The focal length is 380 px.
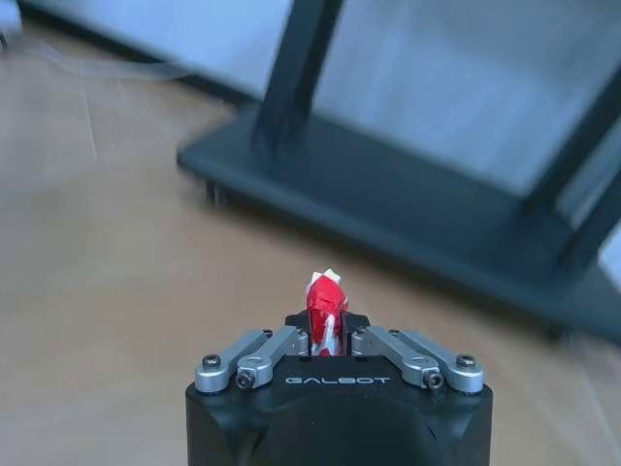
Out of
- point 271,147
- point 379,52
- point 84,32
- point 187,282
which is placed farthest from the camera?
point 84,32

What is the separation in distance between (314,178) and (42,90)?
1.906 feet

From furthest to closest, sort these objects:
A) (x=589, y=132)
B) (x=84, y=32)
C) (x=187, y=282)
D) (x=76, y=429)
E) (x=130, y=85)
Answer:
(x=84, y=32)
(x=130, y=85)
(x=589, y=132)
(x=187, y=282)
(x=76, y=429)

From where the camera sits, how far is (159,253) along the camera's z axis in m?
0.48

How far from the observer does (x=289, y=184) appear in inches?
21.73

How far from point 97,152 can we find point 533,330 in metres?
0.76

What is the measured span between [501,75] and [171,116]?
0.69m

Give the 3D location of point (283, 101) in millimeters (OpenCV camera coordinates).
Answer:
(-34, -207, 576)

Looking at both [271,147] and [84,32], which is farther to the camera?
[84,32]

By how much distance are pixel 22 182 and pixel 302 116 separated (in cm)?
49.6

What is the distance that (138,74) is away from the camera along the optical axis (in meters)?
0.95

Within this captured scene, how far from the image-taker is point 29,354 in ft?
1.09

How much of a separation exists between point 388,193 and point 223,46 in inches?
21.99

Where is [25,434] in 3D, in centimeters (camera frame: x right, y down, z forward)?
(-21.2, 14.9, 28.6)

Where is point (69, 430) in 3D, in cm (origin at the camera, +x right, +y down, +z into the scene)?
(-18.6, 15.1, 29.6)

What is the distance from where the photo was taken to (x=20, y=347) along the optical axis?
336 mm

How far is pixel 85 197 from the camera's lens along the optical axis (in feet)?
1.72

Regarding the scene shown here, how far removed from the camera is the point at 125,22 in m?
0.92

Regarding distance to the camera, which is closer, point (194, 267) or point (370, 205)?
point (194, 267)

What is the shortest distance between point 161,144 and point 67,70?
1.171 ft

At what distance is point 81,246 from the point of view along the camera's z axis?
45.2cm

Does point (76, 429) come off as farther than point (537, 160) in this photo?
No

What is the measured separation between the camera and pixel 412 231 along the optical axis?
555mm
